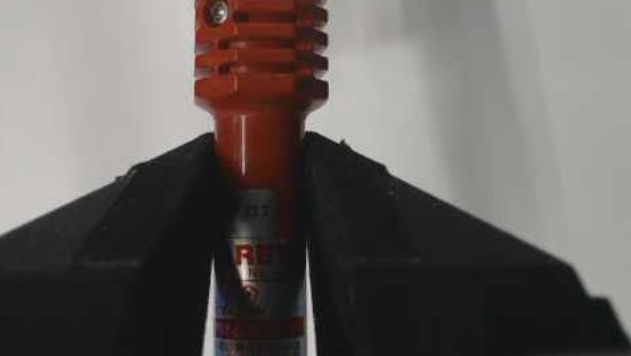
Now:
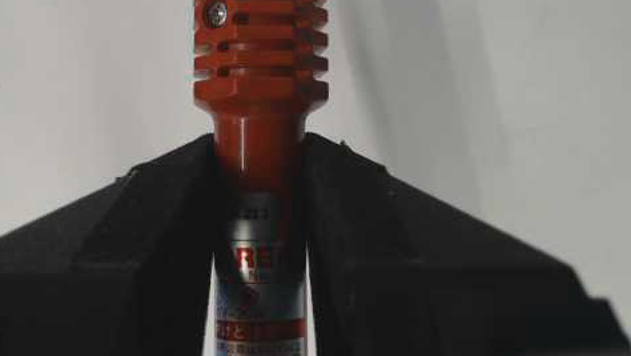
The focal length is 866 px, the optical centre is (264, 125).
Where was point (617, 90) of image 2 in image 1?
[614, 287]
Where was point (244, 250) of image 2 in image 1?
moved
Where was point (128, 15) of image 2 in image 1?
hidden
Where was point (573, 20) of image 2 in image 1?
[578, 224]
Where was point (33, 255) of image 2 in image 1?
on the gripper
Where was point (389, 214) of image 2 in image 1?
on the gripper
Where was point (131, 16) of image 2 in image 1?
hidden
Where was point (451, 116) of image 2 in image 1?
hidden
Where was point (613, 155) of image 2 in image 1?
hidden
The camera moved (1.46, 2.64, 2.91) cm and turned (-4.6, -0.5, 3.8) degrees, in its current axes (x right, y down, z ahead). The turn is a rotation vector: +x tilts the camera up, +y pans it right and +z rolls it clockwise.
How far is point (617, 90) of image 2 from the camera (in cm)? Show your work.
Match in image 1: (614, 287)
Lens distortion: small
With the camera's turn undone = (614, 287) rotated by (4.6, 0.5, -3.8) degrees = (627, 193)
Shift in y = 193 - 90 = 103 px
Pixels from centre = 193 - 125 = 68 px
Depth = (focal length * move down - pixels from centre * move ahead) / shift = (866 * 2.64 - 68 * 2.91) / 103 = (2286.24 - 197.88) / 103 = 2088.36 / 103 = 20.3 cm
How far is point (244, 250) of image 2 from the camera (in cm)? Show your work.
Match in image 1: it moved, so can't triangulate
Depth by eye ~ 14.3 cm
